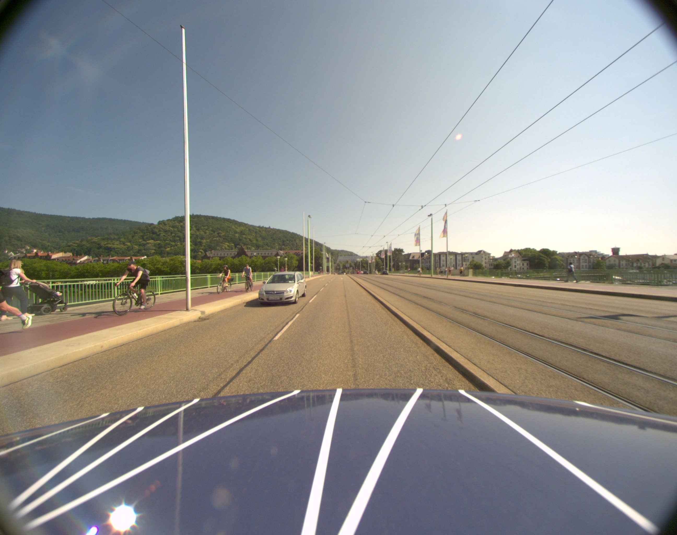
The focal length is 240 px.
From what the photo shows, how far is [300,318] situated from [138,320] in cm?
502

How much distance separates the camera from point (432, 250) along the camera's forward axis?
40.5m

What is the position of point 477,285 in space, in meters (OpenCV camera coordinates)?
(12.14, 1.38, 21.00)

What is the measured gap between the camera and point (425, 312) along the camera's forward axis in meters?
8.33

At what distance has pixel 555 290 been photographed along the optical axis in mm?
16395

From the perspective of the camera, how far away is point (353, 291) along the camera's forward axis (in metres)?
17.1

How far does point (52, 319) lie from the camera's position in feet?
24.3

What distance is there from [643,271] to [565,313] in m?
15.2

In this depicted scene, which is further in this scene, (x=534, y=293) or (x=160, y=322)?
(x=534, y=293)

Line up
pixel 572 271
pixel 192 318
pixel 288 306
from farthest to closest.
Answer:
pixel 572 271 → pixel 288 306 → pixel 192 318

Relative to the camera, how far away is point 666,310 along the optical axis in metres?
8.76

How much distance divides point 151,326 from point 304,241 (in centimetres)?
2878

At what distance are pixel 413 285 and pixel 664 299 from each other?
42.4ft

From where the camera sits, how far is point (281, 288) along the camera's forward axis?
35.3 ft

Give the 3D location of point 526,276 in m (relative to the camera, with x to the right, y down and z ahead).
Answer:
(20.25, 0.72, 25.74)

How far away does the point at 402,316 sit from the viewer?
7447 millimetres

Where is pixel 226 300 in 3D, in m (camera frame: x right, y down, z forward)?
(-5.66, 1.52, 11.82)

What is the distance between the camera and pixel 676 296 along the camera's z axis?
11.2 meters

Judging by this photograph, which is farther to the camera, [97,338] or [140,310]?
[140,310]

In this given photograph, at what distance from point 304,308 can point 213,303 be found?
4278 mm

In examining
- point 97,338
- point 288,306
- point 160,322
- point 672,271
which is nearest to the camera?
point 97,338

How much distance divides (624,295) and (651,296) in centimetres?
92

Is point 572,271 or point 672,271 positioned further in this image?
point 572,271
